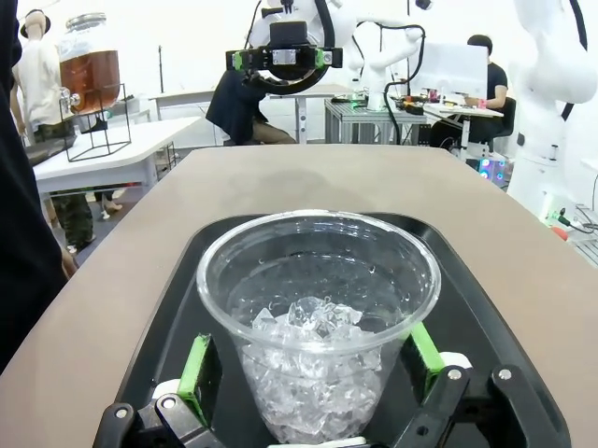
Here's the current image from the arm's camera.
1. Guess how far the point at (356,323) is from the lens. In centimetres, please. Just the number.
17.2
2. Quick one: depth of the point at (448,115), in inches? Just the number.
98.2
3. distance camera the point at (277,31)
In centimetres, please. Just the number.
41.1
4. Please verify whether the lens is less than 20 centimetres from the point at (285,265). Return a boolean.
True
